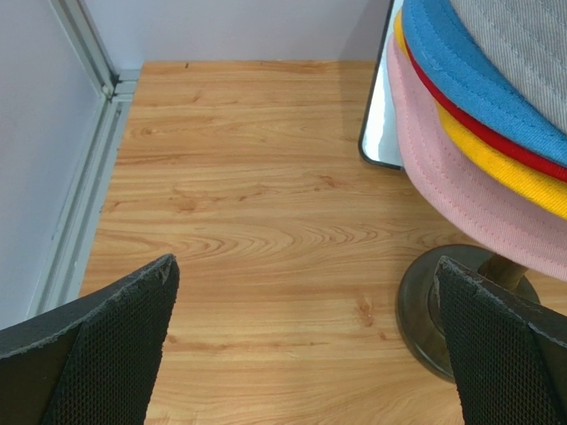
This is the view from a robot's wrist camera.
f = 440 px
range to the spot at column 56, row 84 - 24 inches
range to the spot at column 101, row 265 - 21 inches
range to the spot at column 132, row 96 - 28 inches
range to the spot at column 228, row 38 - 27 inches
range to the spot at column 250, row 240 - 21 inches
range to the spot at column 325, row 9 - 25 inches
the spot at column 92, row 246 distance from lens - 21 inches
